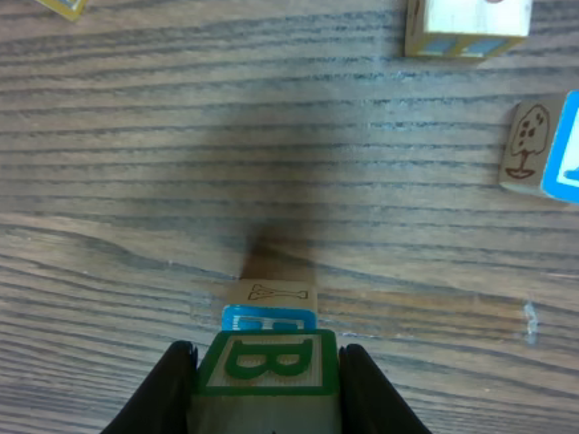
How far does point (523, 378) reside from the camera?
166 millimetres

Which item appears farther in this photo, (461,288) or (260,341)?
(461,288)

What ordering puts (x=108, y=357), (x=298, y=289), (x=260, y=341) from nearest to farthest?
1. (x=260, y=341)
2. (x=298, y=289)
3. (x=108, y=357)

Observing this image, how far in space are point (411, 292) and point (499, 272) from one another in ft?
0.11

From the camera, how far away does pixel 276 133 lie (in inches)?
6.19

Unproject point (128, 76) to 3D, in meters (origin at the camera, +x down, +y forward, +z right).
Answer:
(-0.052, 0.157, -0.060)

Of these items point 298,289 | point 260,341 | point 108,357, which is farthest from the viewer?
point 108,357

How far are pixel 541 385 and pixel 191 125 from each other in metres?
0.17

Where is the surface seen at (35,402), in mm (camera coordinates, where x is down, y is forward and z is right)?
(77, 176, -105)

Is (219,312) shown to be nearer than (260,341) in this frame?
No

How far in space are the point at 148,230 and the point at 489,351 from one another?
0.452 feet

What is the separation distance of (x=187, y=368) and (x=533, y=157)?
118 mm

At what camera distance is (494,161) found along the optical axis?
155mm

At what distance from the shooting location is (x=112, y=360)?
0.17 meters

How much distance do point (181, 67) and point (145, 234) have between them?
6.4 centimetres

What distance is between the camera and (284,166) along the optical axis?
0.16 metres

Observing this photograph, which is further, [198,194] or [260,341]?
[198,194]

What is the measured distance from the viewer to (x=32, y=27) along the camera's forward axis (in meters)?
0.16

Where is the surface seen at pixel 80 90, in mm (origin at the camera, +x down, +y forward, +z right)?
(-47, 158, -78)

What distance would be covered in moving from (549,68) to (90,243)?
0.18 meters

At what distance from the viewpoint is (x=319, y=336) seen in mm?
95

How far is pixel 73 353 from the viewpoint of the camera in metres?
0.17

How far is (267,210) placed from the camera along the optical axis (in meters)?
0.16
